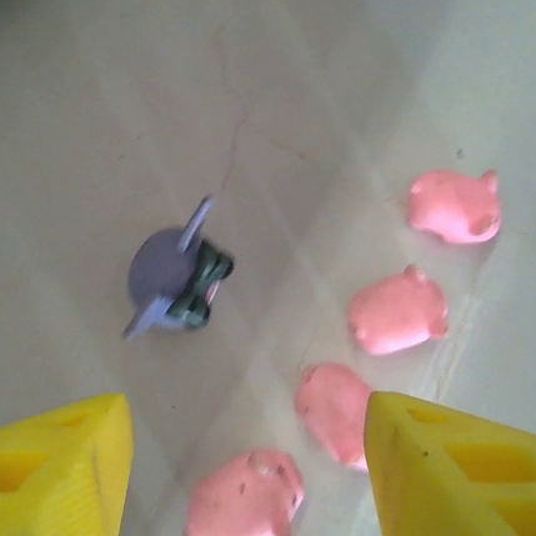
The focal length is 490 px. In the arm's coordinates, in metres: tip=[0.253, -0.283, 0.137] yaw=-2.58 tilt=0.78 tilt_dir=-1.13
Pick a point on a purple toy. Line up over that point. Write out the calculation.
Purple toy: pixel (178, 270)
Where the gripper would land: (213, 408)
Offset right in the image ≈ -0.016 m
Offset up in the image ≈ 0.046 m
Image right, in the arm's axes = (cos(yaw), sin(yaw)) = (cos(-2.58), sin(-2.58)) = (-0.846, -0.533)
Image up, in the arm's axes = (-sin(yaw), cos(yaw)) = (0.533, -0.846)
Move = offset right · image right + offset up · image up = -0.016 · (-0.846, -0.533) + 0.046 · (0.533, -0.846) = (0.038, -0.030) m
New position = tip + move = (0.253, -0.283) + (0.038, -0.030) = (0.291, -0.313) m
Distance to move = √(0.038² + (-0.030)²) = 0.048 m
Lined up before moving (within 0.02 m)? 0.048 ≥ 0.02, so no
